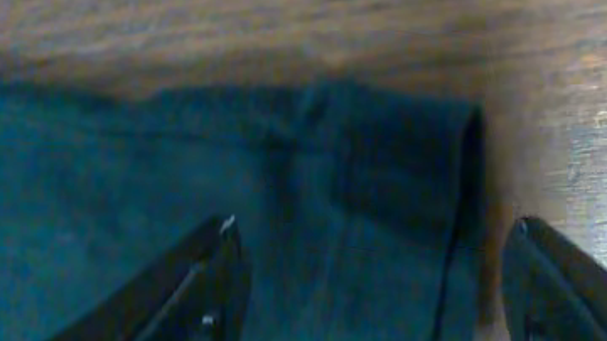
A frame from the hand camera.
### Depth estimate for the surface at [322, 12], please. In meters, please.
0.109

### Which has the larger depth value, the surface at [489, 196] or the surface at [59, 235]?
surface at [59, 235]

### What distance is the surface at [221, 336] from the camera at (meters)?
0.099

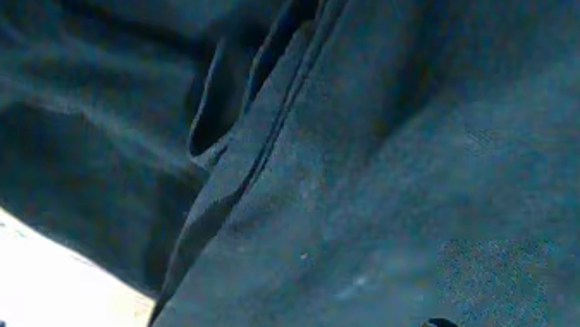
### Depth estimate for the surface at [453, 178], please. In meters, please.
0.124

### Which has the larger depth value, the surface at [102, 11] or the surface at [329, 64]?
surface at [102, 11]

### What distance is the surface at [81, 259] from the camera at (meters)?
0.200

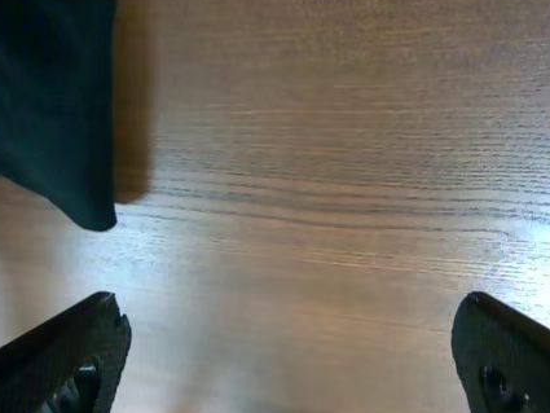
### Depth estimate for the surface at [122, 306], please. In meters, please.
0.350

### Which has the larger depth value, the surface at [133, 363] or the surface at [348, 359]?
surface at [133, 363]

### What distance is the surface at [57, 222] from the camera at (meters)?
0.322

